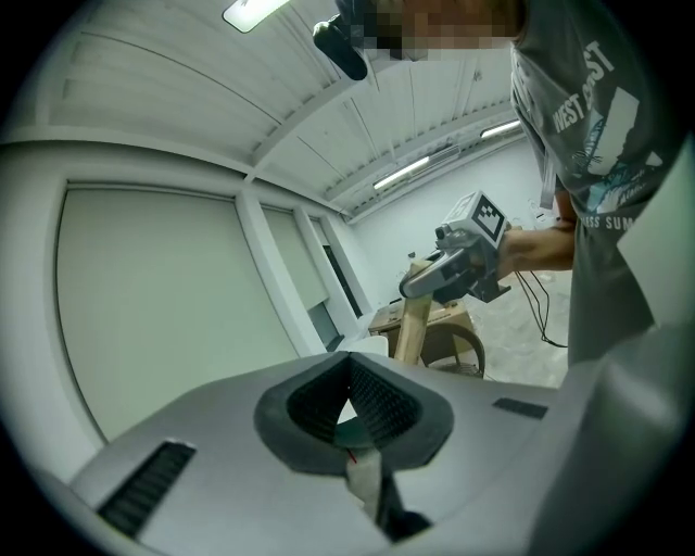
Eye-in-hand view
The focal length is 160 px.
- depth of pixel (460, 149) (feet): 8.6
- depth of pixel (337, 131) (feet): 5.6
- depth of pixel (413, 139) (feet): 7.6
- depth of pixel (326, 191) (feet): 9.8
